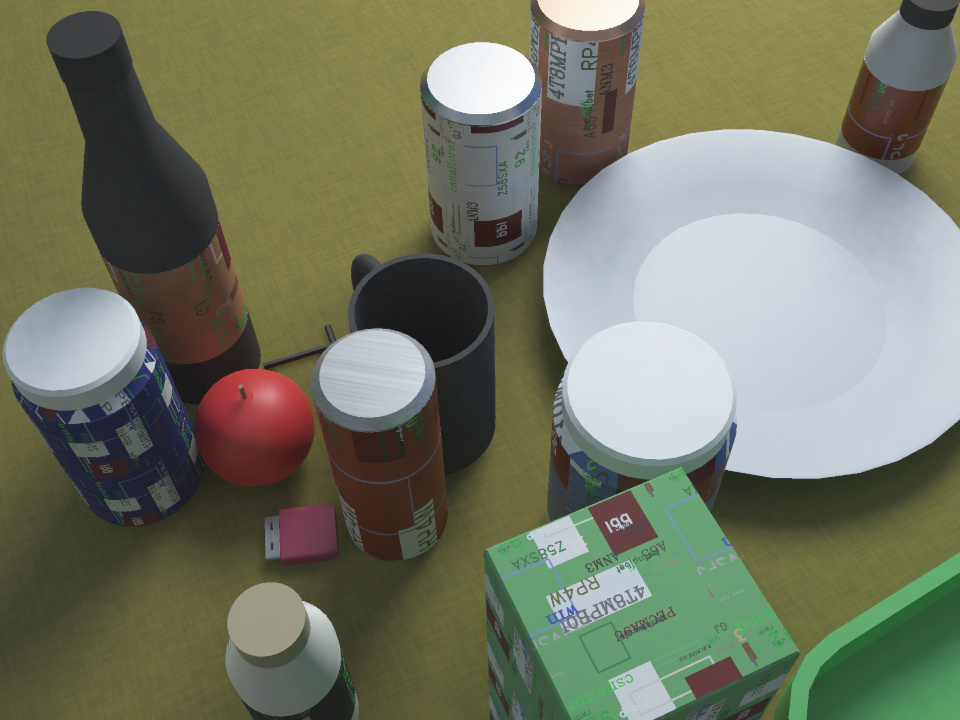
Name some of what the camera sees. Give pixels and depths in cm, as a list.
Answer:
- can (482,151): 58.9 cm

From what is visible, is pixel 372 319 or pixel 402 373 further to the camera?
pixel 372 319

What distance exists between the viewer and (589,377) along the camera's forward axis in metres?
0.46

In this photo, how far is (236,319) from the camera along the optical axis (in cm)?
58.4

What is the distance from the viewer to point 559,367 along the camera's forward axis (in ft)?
2.06

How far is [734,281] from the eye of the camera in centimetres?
65.6

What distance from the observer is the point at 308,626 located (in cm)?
42.8

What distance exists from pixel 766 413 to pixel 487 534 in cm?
16.8

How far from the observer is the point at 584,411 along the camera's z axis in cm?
45.4

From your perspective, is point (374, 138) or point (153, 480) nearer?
point (153, 480)

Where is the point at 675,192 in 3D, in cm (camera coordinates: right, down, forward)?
(12.3, -10.5, 68.9)

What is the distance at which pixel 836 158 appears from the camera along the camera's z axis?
0.69m

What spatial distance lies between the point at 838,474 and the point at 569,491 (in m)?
0.16

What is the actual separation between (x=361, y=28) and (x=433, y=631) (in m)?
0.47

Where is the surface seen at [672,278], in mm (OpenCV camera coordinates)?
(116, -49, 658)

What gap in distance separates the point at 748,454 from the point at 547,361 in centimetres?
12.7

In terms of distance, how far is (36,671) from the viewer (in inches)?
20.85

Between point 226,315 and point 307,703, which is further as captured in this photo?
point 226,315
